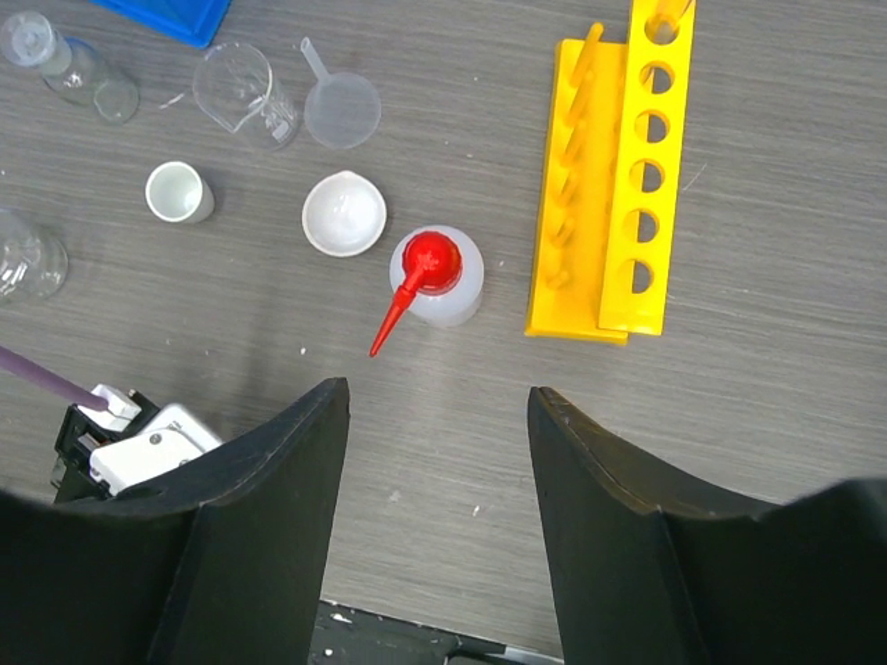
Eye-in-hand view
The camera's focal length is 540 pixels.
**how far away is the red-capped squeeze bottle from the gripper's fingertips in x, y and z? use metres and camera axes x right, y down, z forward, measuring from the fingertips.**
-0.002, -0.050, 0.138

